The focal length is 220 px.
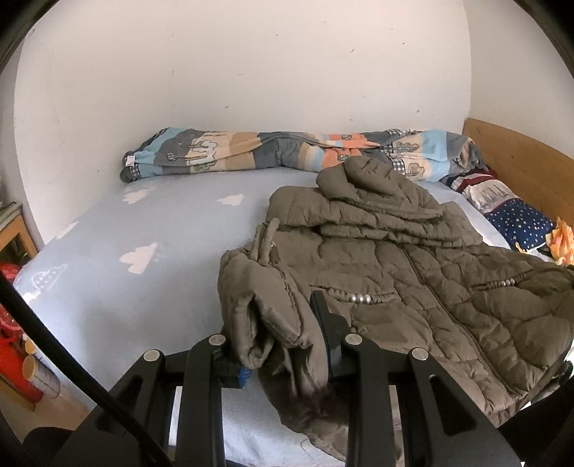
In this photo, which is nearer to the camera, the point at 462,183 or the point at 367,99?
the point at 462,183

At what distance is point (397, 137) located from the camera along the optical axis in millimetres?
832

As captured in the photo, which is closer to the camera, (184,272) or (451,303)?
(451,303)

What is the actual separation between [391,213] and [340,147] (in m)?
0.548

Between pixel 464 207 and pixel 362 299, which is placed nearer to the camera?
pixel 362 299

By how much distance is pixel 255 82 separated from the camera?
100.9 cm

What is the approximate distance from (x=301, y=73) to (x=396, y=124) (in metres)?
0.630

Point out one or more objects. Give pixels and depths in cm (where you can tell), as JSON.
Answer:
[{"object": "white wall", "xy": [251, 72], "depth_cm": 97.3}, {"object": "big puffy olive-brown quilted jacket", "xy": [413, 280], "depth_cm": 29.5}, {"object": "wooden headboard", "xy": [520, 165]}, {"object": "light blue cloud-print sheet", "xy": [144, 230], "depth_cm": 45.5}]

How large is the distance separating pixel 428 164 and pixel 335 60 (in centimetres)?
77.0

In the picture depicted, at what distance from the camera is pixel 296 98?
1056 mm

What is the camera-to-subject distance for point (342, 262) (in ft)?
1.064

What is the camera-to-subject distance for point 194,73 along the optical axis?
0.964 m

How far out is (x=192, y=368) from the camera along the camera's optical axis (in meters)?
0.060

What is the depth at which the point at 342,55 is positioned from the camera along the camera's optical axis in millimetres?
882

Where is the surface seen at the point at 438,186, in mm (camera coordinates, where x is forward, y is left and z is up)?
(804, -685, 244)

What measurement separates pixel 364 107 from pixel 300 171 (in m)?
0.671

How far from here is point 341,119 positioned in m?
1.105

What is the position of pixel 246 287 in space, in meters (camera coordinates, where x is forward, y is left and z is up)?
(0.094, 0.017, -0.021)
